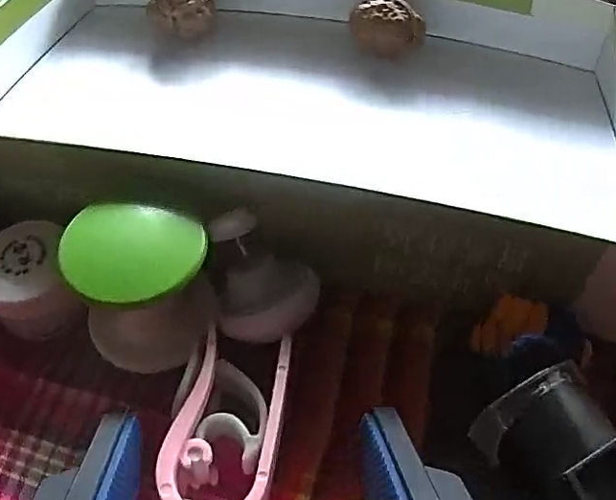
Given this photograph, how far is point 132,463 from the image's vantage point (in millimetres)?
104

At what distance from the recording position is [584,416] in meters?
0.108

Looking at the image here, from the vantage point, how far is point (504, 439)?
112 mm

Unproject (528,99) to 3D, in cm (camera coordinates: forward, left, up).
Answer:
(21.3, -8.6, 5.9)

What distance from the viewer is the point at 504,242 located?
0.125 m

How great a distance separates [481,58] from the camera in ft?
0.754

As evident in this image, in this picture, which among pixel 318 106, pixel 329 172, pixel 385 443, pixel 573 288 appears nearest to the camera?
pixel 385 443

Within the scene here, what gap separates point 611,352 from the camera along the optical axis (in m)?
0.142

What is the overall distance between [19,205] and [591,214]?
0.173 metres

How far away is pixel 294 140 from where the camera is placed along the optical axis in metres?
0.190

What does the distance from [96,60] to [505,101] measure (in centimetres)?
16.3

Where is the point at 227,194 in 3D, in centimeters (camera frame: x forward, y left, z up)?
(13.2, 1.8, 1.2)

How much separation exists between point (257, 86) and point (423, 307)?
108mm

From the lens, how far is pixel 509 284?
0.439ft

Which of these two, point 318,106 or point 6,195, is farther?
point 318,106

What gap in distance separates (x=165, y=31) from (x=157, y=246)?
0.137 m

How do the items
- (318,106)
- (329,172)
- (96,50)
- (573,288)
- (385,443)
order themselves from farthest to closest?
(96,50) > (318,106) > (329,172) > (573,288) > (385,443)

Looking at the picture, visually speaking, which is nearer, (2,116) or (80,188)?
(80,188)

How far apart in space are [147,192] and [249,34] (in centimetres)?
12.6

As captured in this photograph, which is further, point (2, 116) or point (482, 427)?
point (2, 116)

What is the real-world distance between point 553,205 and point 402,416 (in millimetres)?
89

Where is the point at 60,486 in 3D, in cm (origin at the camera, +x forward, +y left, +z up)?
(8.5, 4.0, -3.9)

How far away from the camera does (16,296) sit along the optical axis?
0.410 feet
